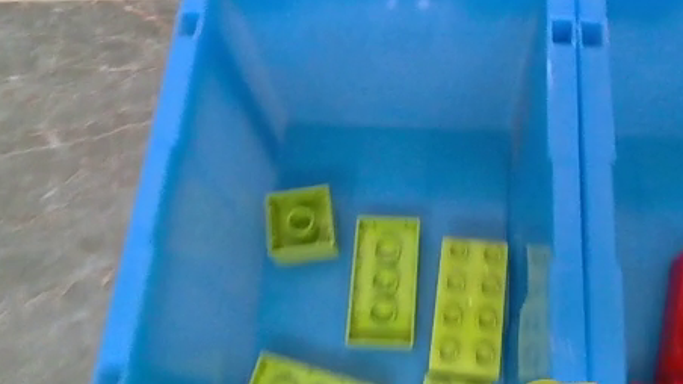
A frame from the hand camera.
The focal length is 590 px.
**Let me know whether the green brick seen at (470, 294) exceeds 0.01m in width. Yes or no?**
Yes.

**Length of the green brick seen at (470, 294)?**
0.065m.

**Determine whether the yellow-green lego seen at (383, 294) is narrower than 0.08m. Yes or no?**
Yes.

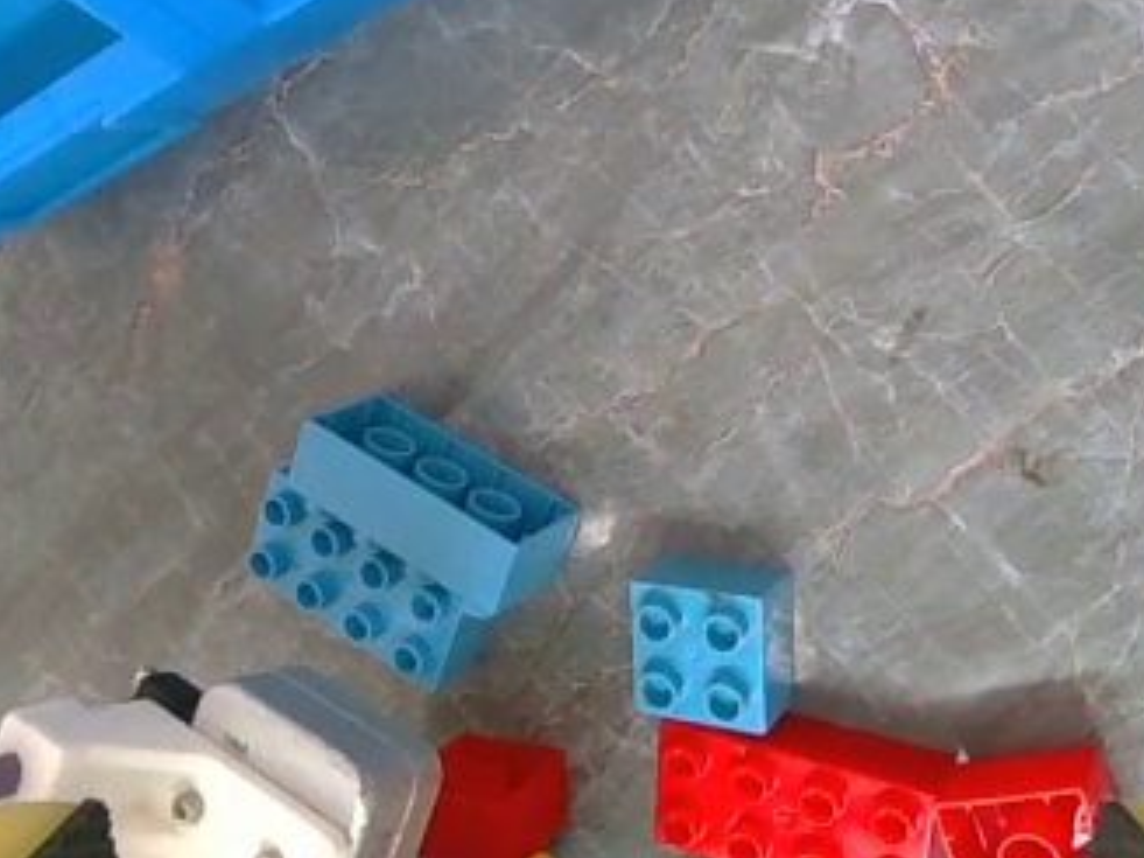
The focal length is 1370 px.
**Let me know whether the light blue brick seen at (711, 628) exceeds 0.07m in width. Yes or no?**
No.

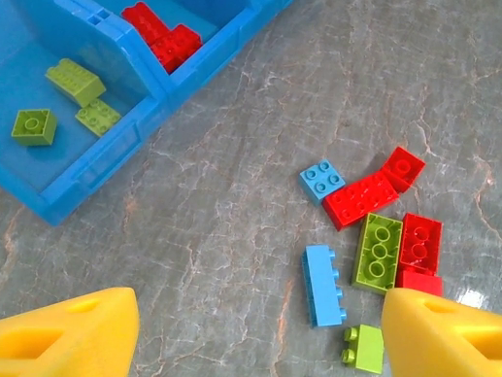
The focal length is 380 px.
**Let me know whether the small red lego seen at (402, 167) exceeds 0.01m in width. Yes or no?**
Yes.

